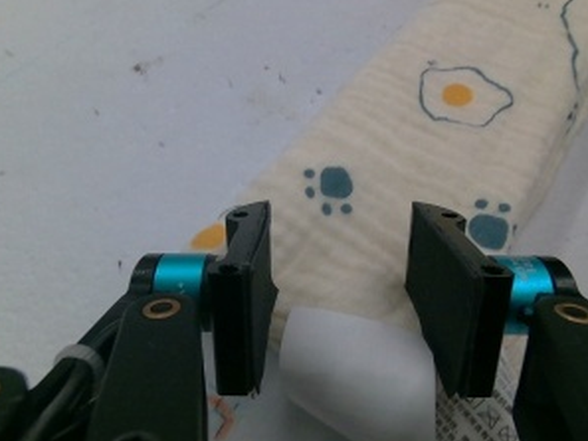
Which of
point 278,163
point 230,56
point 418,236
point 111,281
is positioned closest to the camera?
point 418,236

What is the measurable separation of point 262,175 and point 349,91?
0.05 metres

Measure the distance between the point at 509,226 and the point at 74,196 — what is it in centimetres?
13.8

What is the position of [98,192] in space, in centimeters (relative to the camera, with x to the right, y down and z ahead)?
(-6.6, -0.9, 14.5)

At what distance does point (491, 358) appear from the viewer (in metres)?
0.07

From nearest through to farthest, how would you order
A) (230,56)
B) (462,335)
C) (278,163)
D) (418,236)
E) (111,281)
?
(462,335) → (418,236) → (111,281) → (278,163) → (230,56)

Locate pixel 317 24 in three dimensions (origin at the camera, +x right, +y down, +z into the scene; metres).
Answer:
(0.011, -0.088, 0.193)

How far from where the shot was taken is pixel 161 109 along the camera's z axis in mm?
165

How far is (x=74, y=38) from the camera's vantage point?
188 millimetres

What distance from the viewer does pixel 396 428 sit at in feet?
0.25

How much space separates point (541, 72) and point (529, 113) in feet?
0.07

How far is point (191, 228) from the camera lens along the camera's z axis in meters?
0.14

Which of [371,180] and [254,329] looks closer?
[254,329]

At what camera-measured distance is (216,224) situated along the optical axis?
13.6cm

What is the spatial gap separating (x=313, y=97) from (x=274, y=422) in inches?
4.59

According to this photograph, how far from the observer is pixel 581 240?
137 mm

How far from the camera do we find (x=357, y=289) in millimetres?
110

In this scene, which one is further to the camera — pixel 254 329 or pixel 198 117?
pixel 198 117

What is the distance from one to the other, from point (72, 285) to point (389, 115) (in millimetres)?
117

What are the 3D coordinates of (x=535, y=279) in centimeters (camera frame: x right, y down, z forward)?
(4.4, 1.1, 7.8)

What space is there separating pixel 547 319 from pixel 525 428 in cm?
1.9

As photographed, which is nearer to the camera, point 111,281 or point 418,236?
point 418,236

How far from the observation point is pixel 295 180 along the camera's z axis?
5.66 inches
